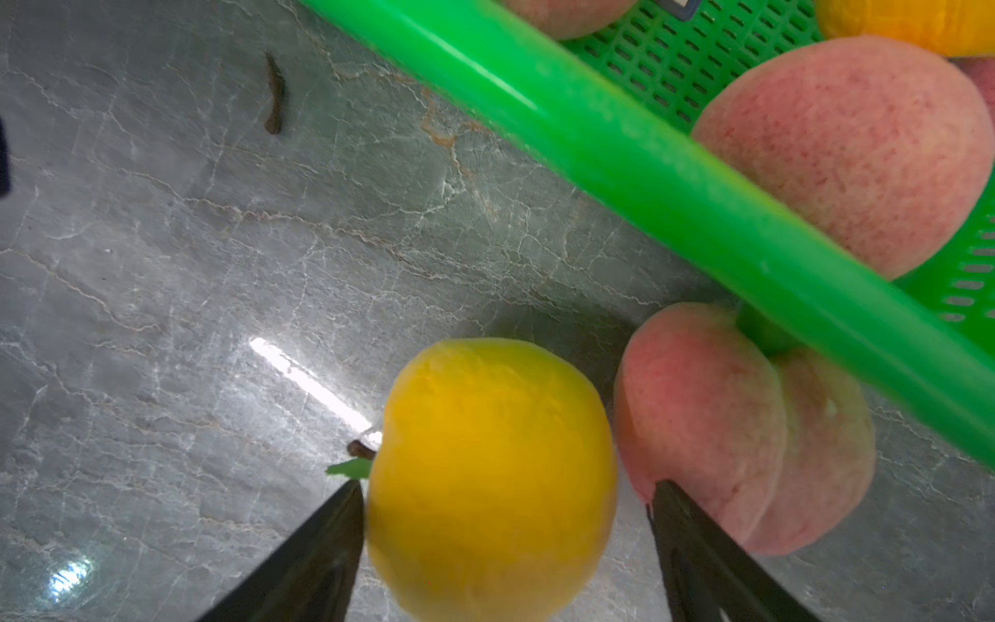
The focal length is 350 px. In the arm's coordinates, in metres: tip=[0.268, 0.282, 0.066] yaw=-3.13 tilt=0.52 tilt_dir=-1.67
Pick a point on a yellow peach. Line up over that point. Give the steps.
Yellow peach: pixel (491, 473)
Where the gripper would land: (505, 503)
Gap right in the image: about -0.004 m
Gap up in the image: about 0.011 m
Image right, in the arm's axes = (cos(yaw), sin(yaw)) = (cos(-3.13), sin(-3.13)) = (-1.000, -0.012)
Image up, in the arm's axes = (-sin(yaw), cos(yaw)) = (0.012, -1.000)
Move = gap right * image right + gap up * image up = -0.004 * (-1.000, -0.012) + 0.011 * (0.012, -1.000) = (0.004, -0.011) m
New position = tip + move = (0.268, 0.282) + (0.004, -0.011) = (0.272, 0.271) m
Distance to move = sqrt(0.004^2 + (-0.011)^2) = 0.012 m
Lined up before moving (within 0.02 m)? 0.012 < 0.02, so yes
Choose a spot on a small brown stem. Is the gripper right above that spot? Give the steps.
Small brown stem: pixel (278, 96)
Where the gripper would land: (505, 503)
Gap right in the image: about -0.092 m
Gap up in the image: about 0.134 m
Image right, in the arm's axes = (cos(yaw), sin(yaw)) = (cos(-3.13), sin(-3.13)) = (-1.000, -0.012)
Image up, in the arm's axes = (-sin(yaw), cos(yaw)) = (0.012, -1.000)
Move = gap right * image right + gap up * image up = -0.092 * (-1.000, -0.012) + 0.134 * (0.012, -1.000) = (0.094, -0.133) m
New position = tip + move = (0.268, 0.282) + (0.094, -0.133) = (0.362, 0.149) m
Distance to move = sqrt(0.094^2 + (-0.133)^2) = 0.163 m
Lined up (within 0.02 m)? 0.163 >= 0.02, so no
